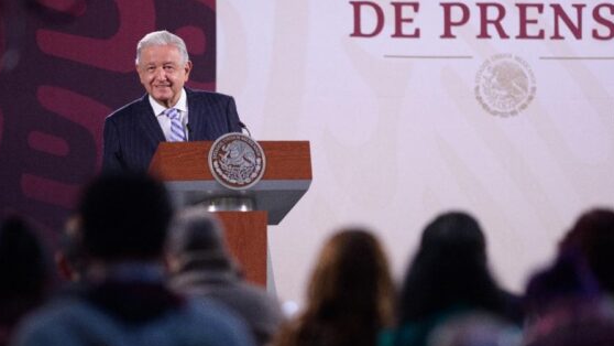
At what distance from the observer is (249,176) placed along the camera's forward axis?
31.2 feet

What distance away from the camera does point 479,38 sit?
49.6 ft

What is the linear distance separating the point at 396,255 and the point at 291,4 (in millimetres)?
1479

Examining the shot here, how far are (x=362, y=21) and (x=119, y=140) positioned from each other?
3741 mm

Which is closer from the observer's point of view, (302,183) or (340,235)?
(340,235)

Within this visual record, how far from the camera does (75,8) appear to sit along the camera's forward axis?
48.0 ft

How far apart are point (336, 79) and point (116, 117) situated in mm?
3502

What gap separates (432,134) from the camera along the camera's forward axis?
1500 centimetres

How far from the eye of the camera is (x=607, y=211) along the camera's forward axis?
6.39m

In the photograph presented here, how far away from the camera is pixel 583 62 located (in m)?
15.2

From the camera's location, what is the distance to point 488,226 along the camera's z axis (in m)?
14.9

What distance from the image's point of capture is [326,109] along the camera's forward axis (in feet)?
48.7

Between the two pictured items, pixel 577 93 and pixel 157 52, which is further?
pixel 577 93

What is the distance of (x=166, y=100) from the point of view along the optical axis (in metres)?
11.7

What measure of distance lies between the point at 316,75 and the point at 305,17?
12.6 inches

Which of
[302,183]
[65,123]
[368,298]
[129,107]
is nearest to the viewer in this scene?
[368,298]

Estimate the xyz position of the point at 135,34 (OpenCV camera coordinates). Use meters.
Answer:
(-0.91, -0.73, 14.66)

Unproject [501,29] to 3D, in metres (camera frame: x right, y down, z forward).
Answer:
(1.06, -0.78, 15.14)

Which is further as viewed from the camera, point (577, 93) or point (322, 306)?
point (577, 93)

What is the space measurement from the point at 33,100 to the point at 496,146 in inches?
99.9

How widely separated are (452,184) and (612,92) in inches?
41.5

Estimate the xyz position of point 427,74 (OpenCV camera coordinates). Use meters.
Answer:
(0.65, -0.54, 15.05)

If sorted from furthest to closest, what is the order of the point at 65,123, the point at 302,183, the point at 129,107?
the point at 65,123
the point at 129,107
the point at 302,183
